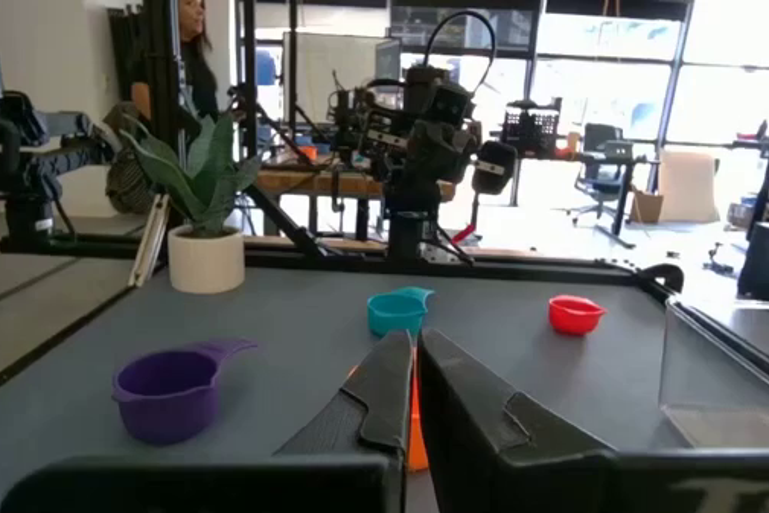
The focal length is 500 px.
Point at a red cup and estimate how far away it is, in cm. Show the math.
Pixel: (577, 312)
Opposite edges: (550, 312), (598, 318)
Apparent size = √((598 - 550)² + (318 - 312)²) = 48 px
Real size ≈ 5.3 cm
Depth = focal length · real size / apparent size = 500 · 5.3 / 48 = 55.2 cm
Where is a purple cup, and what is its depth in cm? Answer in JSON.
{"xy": [174, 420], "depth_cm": 35.2}
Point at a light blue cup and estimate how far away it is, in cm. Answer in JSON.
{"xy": [398, 306], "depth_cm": 57.9}
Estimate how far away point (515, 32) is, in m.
4.258
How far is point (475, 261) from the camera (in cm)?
80.9
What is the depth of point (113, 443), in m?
0.351
